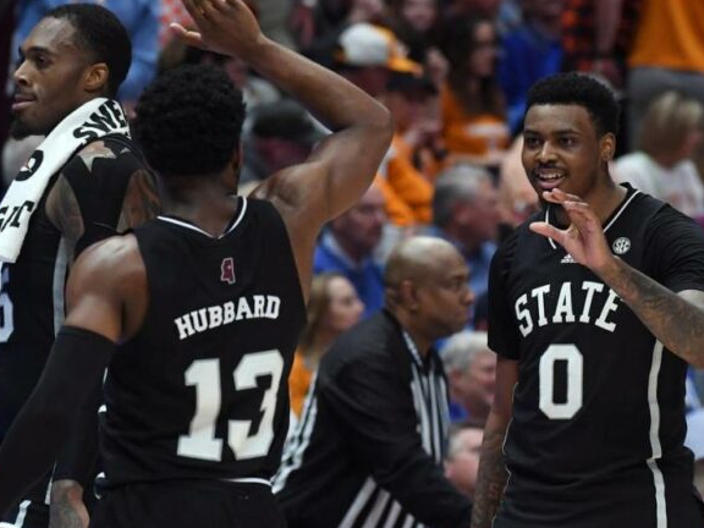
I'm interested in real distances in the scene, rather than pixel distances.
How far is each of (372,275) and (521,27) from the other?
7.72m

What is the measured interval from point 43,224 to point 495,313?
4.24 ft

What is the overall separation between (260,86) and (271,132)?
282 cm

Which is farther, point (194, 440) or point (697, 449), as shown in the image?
point (697, 449)

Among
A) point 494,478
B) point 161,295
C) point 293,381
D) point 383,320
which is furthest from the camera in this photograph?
point 293,381

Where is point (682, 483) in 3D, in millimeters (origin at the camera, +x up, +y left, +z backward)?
(-569, -857, -9900)

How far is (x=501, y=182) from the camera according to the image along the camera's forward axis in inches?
864

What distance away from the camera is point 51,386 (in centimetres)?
851

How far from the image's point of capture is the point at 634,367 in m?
9.71

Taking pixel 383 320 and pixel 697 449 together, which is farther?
pixel 697 449

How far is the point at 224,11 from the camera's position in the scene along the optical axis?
9534 millimetres

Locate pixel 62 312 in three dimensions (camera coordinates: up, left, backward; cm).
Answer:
(-13, 75, -998)

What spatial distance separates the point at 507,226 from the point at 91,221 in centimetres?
1024

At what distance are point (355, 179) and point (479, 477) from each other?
1369 mm

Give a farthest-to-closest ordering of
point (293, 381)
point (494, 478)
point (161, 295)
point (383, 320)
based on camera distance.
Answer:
point (293, 381), point (383, 320), point (494, 478), point (161, 295)

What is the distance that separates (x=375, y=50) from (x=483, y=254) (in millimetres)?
1505

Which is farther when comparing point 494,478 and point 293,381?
point 293,381

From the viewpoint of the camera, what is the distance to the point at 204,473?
29.6 ft

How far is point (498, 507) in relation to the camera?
10498 millimetres

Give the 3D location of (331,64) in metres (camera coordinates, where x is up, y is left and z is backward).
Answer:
(1.12, 0.11, -21.47)

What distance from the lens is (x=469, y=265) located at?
20558mm

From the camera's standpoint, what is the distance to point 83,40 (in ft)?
33.9

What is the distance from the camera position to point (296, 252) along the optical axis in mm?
9244
